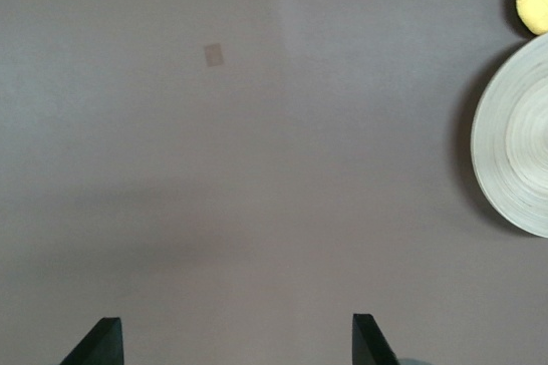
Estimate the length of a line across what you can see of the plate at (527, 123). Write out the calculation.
Actual size ≈ 25.7 cm
Opposite edges: (526, 45), (526, 230)
Size in the image = 230 - 45 = 185 px
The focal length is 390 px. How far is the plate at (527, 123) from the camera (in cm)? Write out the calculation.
Distance from the camera = focal length * actual size / size in the image = 390 * 25.7 / 185 = 54.2 cm
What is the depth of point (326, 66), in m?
0.549
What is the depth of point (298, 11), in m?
0.538
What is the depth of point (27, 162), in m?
0.569
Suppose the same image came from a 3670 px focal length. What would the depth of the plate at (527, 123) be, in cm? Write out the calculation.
Distance from the camera = focal length * actual size / size in the image = 3670 * 25.7 / 185 = 509.8 cm
